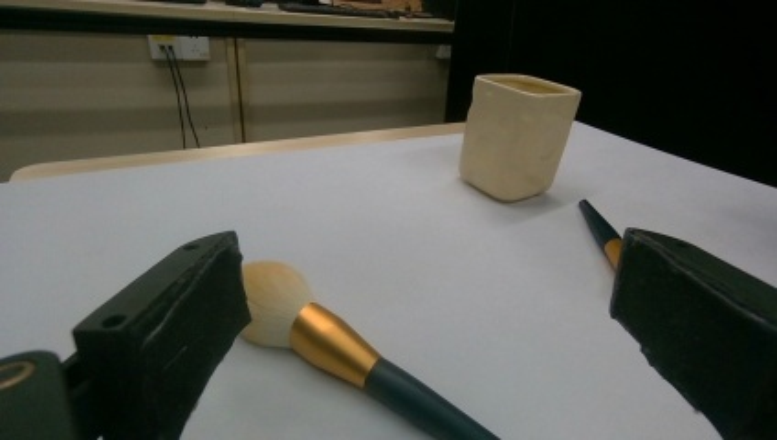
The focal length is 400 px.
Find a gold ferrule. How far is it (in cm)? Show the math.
Location: (327, 343)
Edge pixels: (294, 321), (371, 367)
Size in pixels = sqrt((371 - 294)**2 + (367 - 321)**2) = 90 px
Actual size ~ 4.5 cm
Distance = focal length * actual size / size in pixels = 400 * 4.5 / 90 = 20.0 cm
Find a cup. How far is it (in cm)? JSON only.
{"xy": [525, 105], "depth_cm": 34.5}
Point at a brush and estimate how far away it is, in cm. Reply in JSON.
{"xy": [292, 325], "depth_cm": 20.0}
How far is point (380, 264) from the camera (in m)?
0.29
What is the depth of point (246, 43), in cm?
136.9
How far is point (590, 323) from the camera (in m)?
0.26
